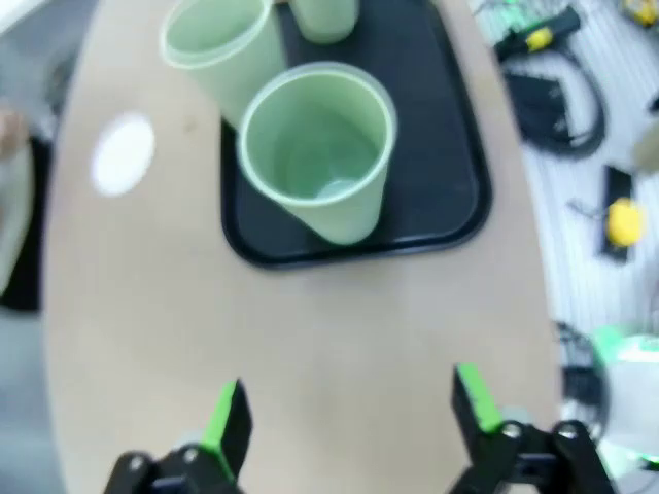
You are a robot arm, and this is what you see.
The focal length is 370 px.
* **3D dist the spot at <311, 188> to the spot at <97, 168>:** 30.2 centimetres
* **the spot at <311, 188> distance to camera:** 32.8 centimetres
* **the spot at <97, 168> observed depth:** 41.4 centimetres
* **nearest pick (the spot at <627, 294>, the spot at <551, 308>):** the spot at <551, 308>
